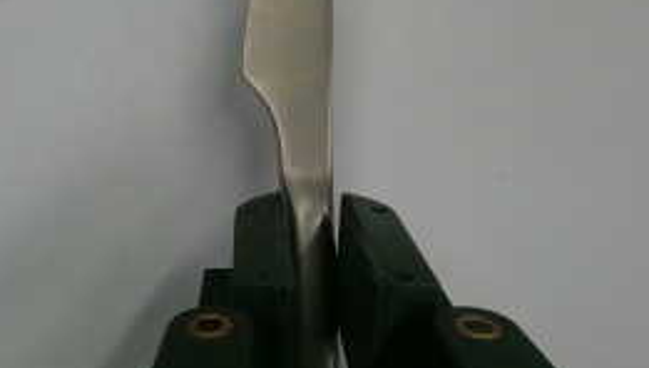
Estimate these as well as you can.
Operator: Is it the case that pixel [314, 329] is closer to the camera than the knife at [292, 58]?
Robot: Yes
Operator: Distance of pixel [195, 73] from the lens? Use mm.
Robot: 144 mm
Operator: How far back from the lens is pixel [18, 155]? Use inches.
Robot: 4.9 in
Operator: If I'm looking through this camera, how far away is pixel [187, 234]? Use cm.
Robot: 12.1 cm
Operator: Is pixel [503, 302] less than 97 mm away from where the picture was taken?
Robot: No
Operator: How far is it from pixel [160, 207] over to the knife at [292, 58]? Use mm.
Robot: 46 mm
